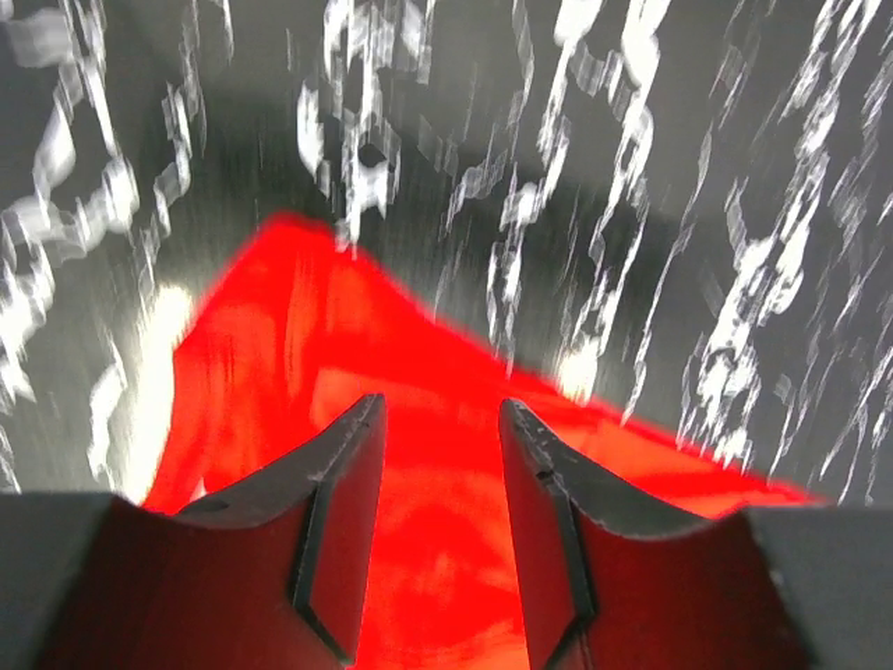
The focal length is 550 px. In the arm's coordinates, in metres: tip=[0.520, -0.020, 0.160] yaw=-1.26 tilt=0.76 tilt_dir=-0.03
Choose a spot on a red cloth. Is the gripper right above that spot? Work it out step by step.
Red cloth: pixel (304, 328)
Spot straight below the gripper: (361, 334)
Error right in the image ~ -0.029 m
Error up in the image ~ 0.004 m
Image right, in the arm's axes = (cos(yaw), sin(yaw)) = (cos(-1.26), sin(-1.26)) = (0.306, -0.952)
Image up, in the arm's axes = (-sin(yaw), cos(yaw)) = (0.952, 0.306)
Move = error right * image right + error up * image up = -0.029 * (0.306, -0.952) + 0.004 * (0.952, 0.306) = (-0.005, 0.029) m
Target = tip + move = (0.520, -0.020) + (-0.005, 0.029) = (0.515, 0.009) m
Length of the move = sqrt((-0.005)**2 + 0.029**2) = 0.029 m
Lined up (within 0.02 m)? 0.029 >= 0.02, so no
